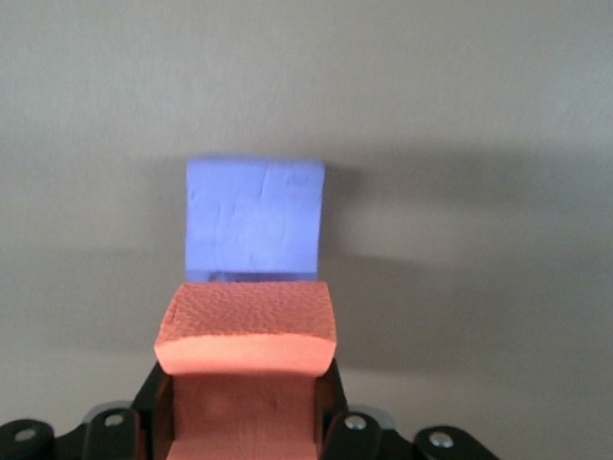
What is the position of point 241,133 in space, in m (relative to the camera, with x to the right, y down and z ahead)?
(-0.037, -0.054, 0.264)

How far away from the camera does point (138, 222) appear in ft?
0.904

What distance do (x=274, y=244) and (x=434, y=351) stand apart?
5.23 inches

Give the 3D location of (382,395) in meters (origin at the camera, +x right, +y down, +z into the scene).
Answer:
(0.046, 0.101, 0.295)

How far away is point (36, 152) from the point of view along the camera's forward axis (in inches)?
10.55

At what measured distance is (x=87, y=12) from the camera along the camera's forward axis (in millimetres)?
252

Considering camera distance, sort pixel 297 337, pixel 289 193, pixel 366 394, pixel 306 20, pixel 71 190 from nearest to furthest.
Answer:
pixel 297 337
pixel 289 193
pixel 306 20
pixel 71 190
pixel 366 394

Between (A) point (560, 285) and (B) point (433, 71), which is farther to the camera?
(A) point (560, 285)

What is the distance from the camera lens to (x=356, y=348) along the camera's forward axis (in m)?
0.289

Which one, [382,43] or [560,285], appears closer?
[382,43]

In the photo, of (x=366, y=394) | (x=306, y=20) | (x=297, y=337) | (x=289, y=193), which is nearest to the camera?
(x=297, y=337)

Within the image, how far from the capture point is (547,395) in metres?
0.292

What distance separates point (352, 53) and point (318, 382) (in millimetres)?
180

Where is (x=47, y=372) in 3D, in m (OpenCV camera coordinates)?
(-0.168, 0.092, 0.297)

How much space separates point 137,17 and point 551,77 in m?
0.225

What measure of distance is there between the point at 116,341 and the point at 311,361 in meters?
0.191

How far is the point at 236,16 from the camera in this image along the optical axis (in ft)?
0.824

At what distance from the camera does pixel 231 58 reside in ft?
0.839

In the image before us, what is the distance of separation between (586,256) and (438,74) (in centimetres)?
13.2

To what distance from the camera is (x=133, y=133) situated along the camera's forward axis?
26.5 centimetres

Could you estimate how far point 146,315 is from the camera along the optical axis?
0.287 m

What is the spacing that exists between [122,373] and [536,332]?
0.253 metres

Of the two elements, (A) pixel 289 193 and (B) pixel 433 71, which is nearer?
(A) pixel 289 193
